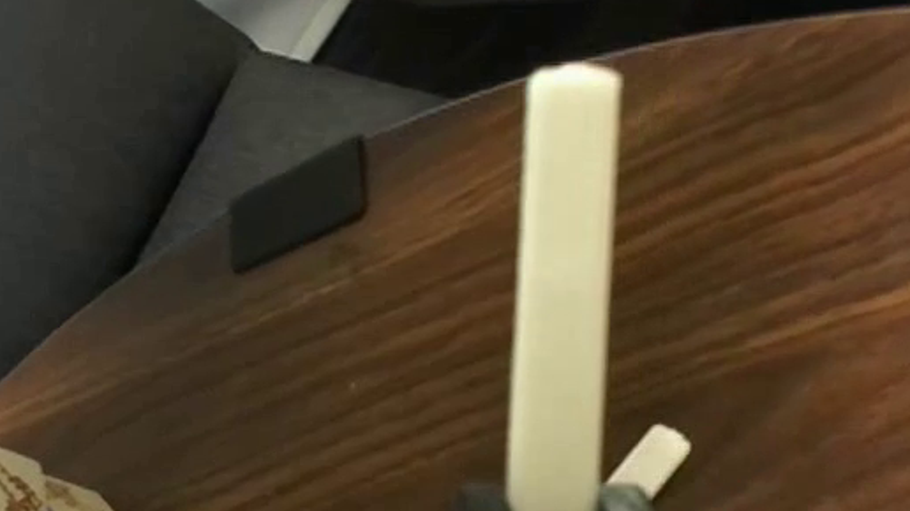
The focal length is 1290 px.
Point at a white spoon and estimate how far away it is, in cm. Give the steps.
Position in the image: (563, 355)
Edges: (510, 381), (605, 386)
Apparent size = sqrt((605 - 510)^2 + (386 - 381)^2) = 95 px
Real size: about 1.2 cm
Distance = focal length * real size / apparent size = 1290 * 1.2 / 95 = 16.3 cm
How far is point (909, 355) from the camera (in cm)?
25.6
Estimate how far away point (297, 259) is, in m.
0.375
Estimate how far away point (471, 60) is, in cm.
138.5
